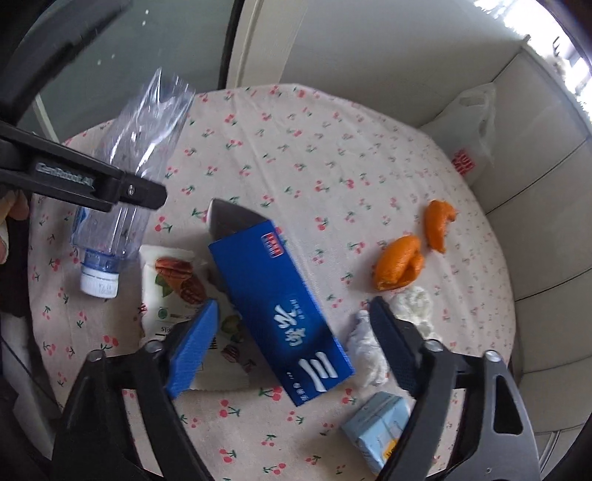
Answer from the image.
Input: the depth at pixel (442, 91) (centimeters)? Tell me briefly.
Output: I'd say 50.3 cm.
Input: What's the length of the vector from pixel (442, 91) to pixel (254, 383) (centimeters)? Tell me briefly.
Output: They're about 85.8 cm apart.
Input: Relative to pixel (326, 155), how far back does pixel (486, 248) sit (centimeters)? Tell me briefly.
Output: Estimated 5.5 cm.
